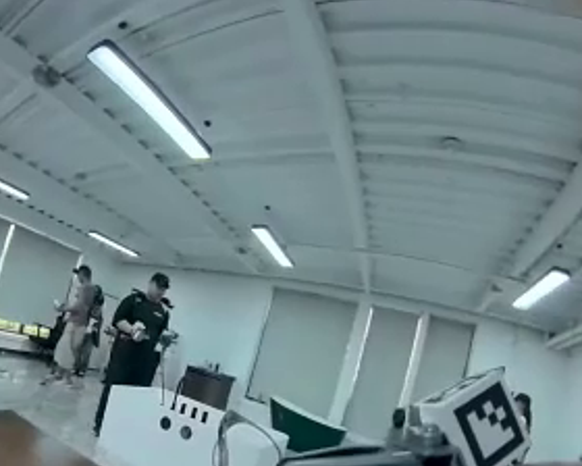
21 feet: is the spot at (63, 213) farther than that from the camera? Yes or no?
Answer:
No
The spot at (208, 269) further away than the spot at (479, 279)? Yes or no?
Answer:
Yes
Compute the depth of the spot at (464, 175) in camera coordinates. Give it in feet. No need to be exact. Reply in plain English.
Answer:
From the lens, the spot at (464, 175) is about 9 feet away.
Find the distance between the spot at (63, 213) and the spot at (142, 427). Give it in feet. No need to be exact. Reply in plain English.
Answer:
The spot at (142, 427) lies at a distance from the spot at (63, 213) of about 12 feet.
